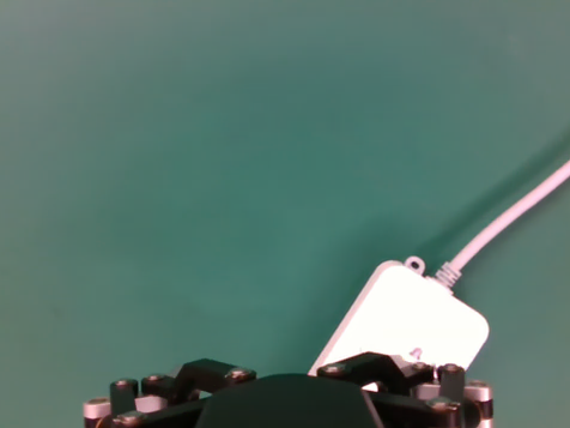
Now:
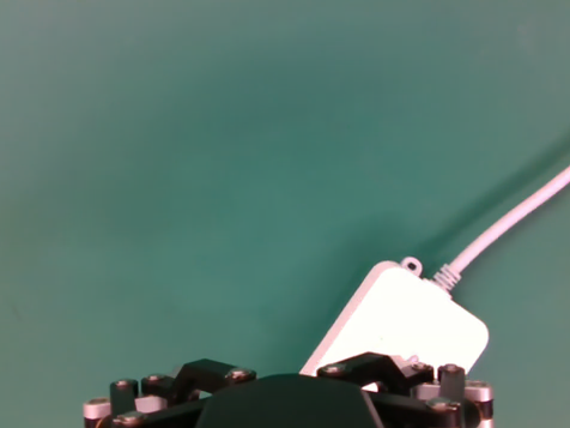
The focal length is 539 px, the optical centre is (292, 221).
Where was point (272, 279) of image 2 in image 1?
[282, 282]
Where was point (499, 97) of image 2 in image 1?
[493, 101]
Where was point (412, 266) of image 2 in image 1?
[415, 265]
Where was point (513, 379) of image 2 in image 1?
[519, 372]
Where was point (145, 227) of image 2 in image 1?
[164, 236]
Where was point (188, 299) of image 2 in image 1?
[205, 301]
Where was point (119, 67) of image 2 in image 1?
[136, 91]
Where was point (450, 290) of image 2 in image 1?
[451, 287]
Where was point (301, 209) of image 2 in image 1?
[307, 214]
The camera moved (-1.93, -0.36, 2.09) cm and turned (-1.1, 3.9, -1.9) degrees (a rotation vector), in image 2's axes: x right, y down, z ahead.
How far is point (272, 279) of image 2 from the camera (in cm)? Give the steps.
Match in image 1: (282, 282)
Lens distortion: small
Corrected for the turn = (282, 282) rotated by (1.1, -3.9, 1.9) degrees = (243, 271)
Shift in x = 243 - 272 = -29 px
Pixels from centre = 243 - 292 = -49 px
Depth = (focal length * move right - pixels from centre * move ahead) / shift = (539 * (-1.93) - (-49) * 2.09) / (-29) = (-1040.27 - (-102.41)) / (-29) = -937.86 / (-29) = 32.3 cm
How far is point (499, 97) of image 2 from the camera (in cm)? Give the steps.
Match in image 1: (493, 101)
Lens distortion: small
Corrected for the turn = (493, 101) rotated by (1.1, -3.9, 1.9) degrees = (457, 99)
Shift in x = 457 - 499 = -42 px
Pixels from centre = 457 - 292 = 165 px
Depth = (focal length * move right - pixels from centre * move ahead) / shift = (539 * (-1.93) - 165 * 2.09) / (-42) = (-1040.27 - 344.85) / (-42) = -1385.12 / (-42) = 33.0 cm
